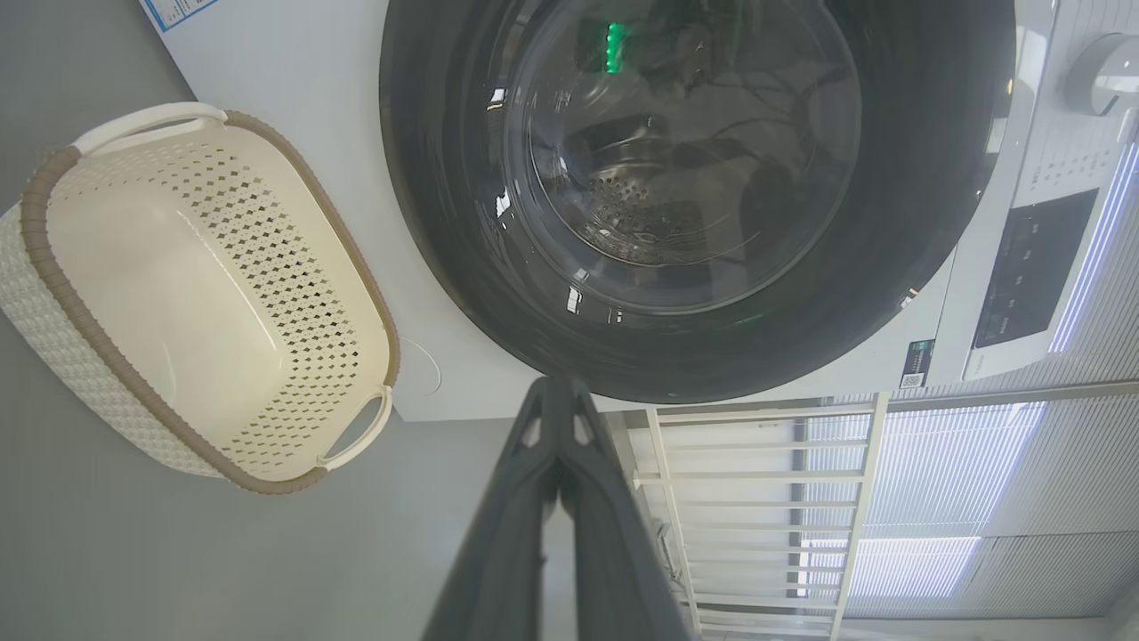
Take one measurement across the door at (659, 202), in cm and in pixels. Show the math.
Actual size ≈ 44.9 cm
Edge pixels: (399, 202), (976, 202)
Apparent size = 976 - 399 = 577 px
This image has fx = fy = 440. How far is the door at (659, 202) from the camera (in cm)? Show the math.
Depth = focal length * actual size / apparent size = 440 * 44.9 / 577 = 34.2 cm
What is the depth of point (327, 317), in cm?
46.3
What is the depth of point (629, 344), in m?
0.430
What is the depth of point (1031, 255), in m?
0.341
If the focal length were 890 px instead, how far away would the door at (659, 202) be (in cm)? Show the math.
Depth = focal length * actual size / apparent size = 890 * 44.9 / 577 = 69.3 cm
